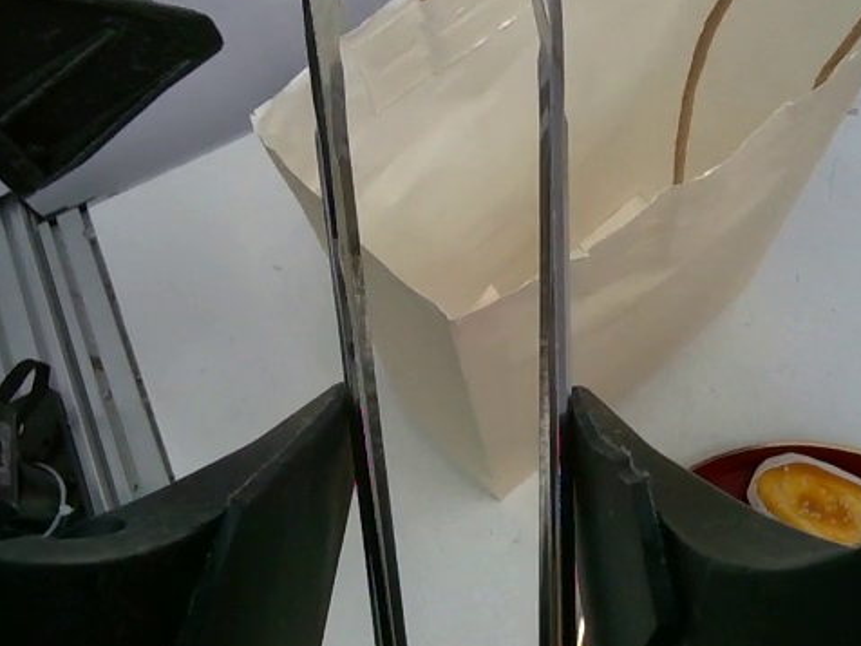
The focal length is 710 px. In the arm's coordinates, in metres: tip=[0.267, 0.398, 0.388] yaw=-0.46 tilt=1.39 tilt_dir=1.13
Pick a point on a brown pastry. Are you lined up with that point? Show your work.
Brown pastry: pixel (813, 496)
Going straight down, the gripper lands at: (524, 612)
Gap right in the picture ~ 0.186 m
Gap up in the picture ~ 0.062 m
Picture right, in the arm's axes = (cos(yaw), sin(yaw)) = (cos(-0.46), sin(-0.46)) = (0.896, -0.444)
Picture up, in the arm's axes = (-sin(yaw), cos(yaw)) = (0.444, 0.896)
Move = gap right * picture right + gap up * picture up = 0.186 * (0.896, -0.444) + 0.062 * (0.444, 0.896) = (0.194, -0.027) m
Goal = tip + move = (0.267, 0.398) + (0.194, -0.027) = (0.461, 0.371) m
Distance to move = sqrt(0.194**2 + (-0.027)**2) = 0.196 m
Lined up (within 0.02 m)? 0.196 >= 0.02, so no
